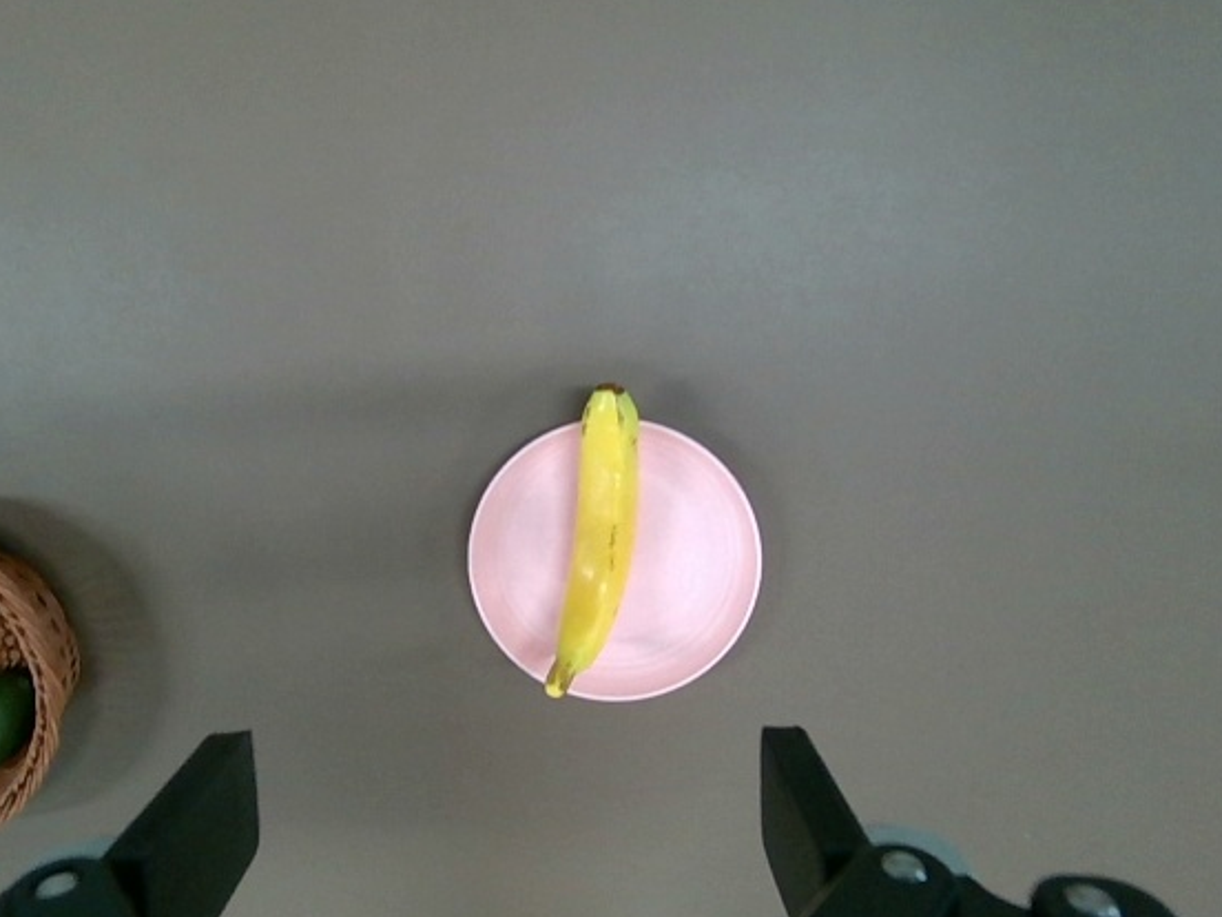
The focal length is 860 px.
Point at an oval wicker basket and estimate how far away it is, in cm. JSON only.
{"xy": [21, 630], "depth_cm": 56.1}
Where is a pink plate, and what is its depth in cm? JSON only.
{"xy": [696, 574], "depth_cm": 59.4}
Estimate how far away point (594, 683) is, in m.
0.597
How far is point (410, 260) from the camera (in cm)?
57.8
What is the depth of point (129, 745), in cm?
64.5
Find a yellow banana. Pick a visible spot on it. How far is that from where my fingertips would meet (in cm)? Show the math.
Where the fingertips would meet: at (509, 745), depth ≈ 16.4 cm
Yellow banana: at (607, 506), depth ≈ 53.2 cm
Ahead = object depth - fingertip depth = 53.2 - 16.4 = 36.8 cm
Right of the fingertips ≈ 3.7 cm
Down from the fingertips ≈ -1.5 cm
Distance = sqrt(ahead^2 + right^2 + down^2) = sqrt(36.8^2 + 3.7^2 + (-1.5)^2) = 37.0 cm
